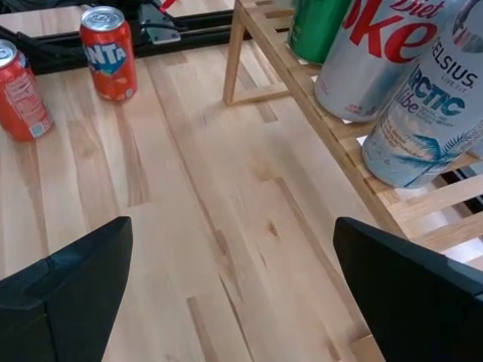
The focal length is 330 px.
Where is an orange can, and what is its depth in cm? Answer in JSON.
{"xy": [105, 30], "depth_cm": 40.3}
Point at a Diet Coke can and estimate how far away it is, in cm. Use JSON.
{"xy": [388, 30], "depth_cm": 20.8}
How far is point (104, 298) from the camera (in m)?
0.083
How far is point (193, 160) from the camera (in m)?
0.453
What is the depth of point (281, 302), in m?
0.357
